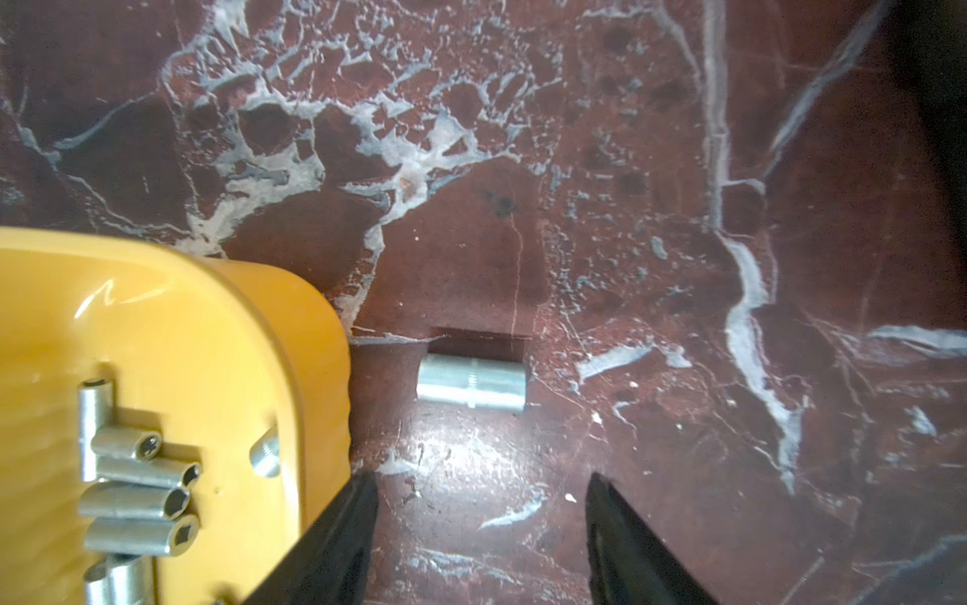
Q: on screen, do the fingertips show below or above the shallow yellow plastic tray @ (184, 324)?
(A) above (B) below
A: (B)
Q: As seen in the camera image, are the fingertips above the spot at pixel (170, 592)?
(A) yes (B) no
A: (A)
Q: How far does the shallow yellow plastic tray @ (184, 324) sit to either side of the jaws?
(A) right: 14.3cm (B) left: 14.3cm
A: (B)
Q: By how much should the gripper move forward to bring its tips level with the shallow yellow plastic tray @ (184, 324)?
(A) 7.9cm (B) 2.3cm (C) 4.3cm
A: (A)
